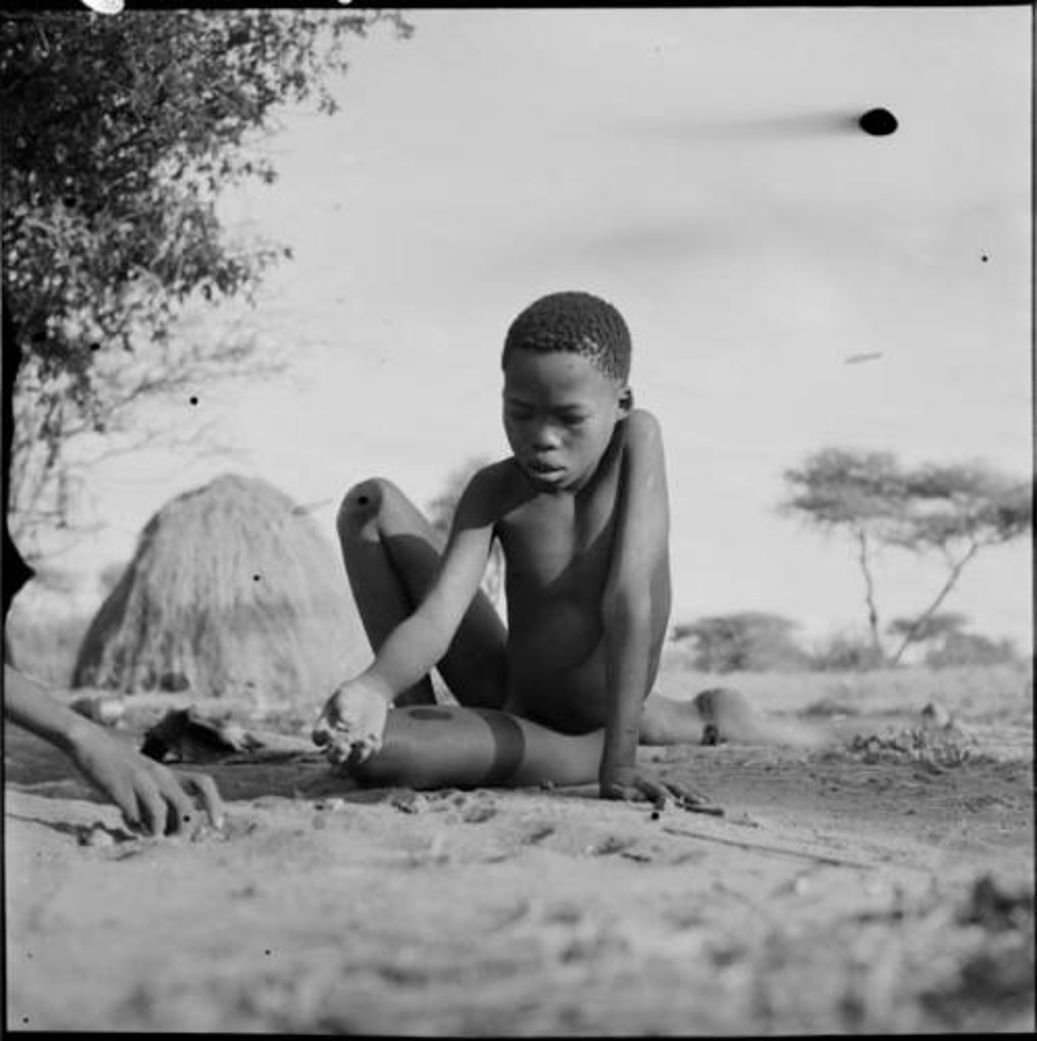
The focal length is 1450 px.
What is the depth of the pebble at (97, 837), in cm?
211.9
